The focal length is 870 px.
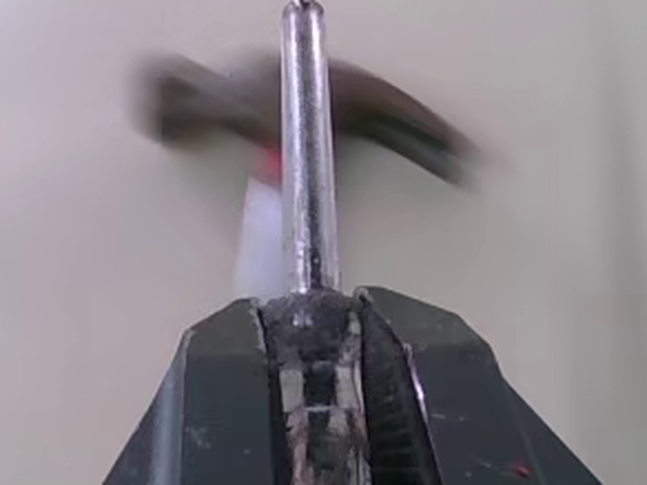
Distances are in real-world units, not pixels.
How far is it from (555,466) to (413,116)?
133mm

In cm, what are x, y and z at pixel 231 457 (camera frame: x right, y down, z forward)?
(-0.7, 1.6, 6.6)

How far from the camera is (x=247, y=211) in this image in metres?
0.19

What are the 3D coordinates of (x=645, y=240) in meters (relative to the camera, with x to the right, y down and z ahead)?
(0.065, 0.000, 0.182)

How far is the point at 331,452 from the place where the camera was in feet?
0.31

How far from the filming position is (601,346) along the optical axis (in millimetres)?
173

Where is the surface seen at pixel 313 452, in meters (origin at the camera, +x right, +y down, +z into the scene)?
(-0.001, 0.023, 0.094)

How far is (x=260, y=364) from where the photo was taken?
0.258 feet

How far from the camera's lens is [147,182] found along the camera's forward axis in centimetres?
20.0

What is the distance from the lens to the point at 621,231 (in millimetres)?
183

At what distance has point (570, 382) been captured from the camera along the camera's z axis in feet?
0.56

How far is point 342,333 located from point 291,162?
0.094 feet

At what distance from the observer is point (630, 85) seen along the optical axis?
0.20 meters

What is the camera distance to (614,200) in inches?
7.34

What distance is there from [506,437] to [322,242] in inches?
1.85

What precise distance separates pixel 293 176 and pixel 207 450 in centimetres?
5.7

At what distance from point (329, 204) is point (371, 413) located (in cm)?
3.5
